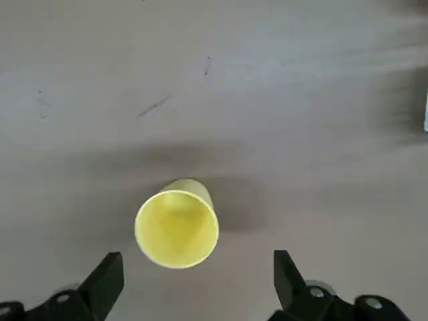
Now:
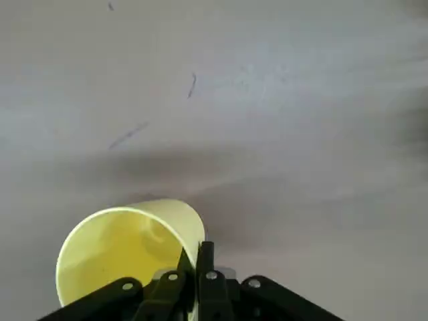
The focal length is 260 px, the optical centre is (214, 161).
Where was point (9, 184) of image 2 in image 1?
[56, 146]
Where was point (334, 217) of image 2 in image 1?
[321, 179]
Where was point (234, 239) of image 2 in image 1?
[238, 195]
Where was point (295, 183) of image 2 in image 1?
[290, 150]
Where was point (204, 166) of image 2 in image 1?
[215, 134]
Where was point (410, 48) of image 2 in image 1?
[388, 39]
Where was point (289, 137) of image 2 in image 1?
[286, 112]
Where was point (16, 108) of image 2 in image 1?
[63, 83]
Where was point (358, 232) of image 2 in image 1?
[340, 192]
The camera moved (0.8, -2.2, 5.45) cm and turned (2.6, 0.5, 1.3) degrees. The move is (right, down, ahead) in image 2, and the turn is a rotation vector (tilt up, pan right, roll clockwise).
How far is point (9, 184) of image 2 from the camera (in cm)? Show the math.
In image 1: (56, 146)
Lens distortion: small
Without the rotation = (56, 146) rotated by (-2.6, -0.5, -1.3) degrees = (53, 161)
Shift in x = 53 - 9 = 44 px
Pixels from centre = 53 - 214 = -161 px
Depth = (focal length · move right - pixels from centre · move ahead) / shift = (260 · 0.8 - (-161) · 5.45) / 44 = (208 - (-877.45)) / 44 = 1085.45 / 44 = 24.7 cm
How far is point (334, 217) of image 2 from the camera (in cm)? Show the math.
In image 1: (321, 179)
Lens distortion: small
Without the rotation = (321, 179) rotated by (-2.6, -0.5, -1.3) degrees = (319, 188)
Shift in y = 188 - 217 = -29 px
Pixels from centre = 188 - 161 = 27 px
Depth = (focal length · move down - pixels from centre · move ahead) / shift = (260 · (-2.2) - 27 · 5.45) / (-29) = (-572 - 147.15) / (-29) = -719.15 / (-29) = 24.8 cm
